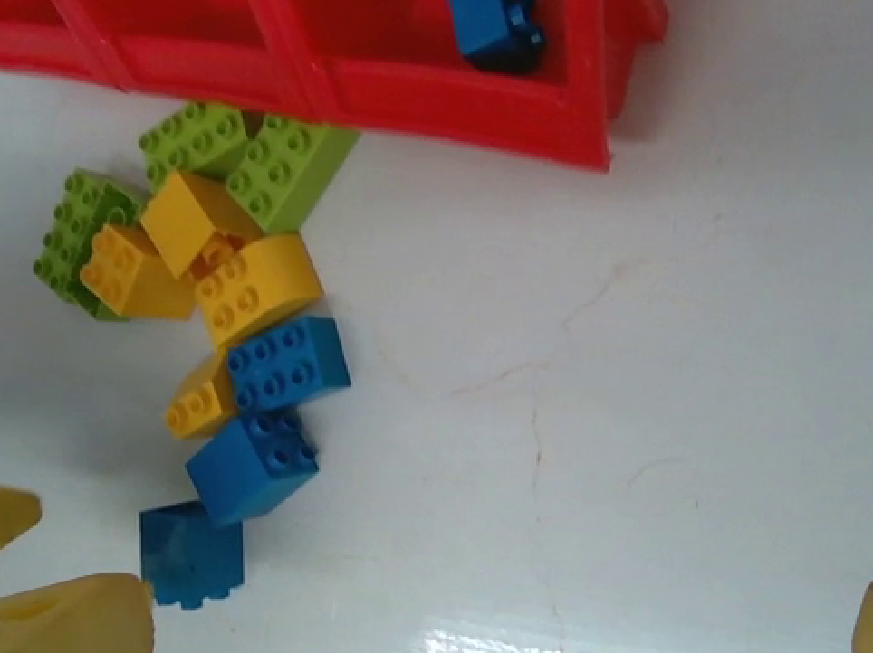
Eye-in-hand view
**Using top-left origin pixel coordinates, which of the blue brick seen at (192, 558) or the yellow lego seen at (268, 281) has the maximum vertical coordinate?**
The blue brick

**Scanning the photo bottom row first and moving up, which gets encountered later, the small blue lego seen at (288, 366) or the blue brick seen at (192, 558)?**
The small blue lego

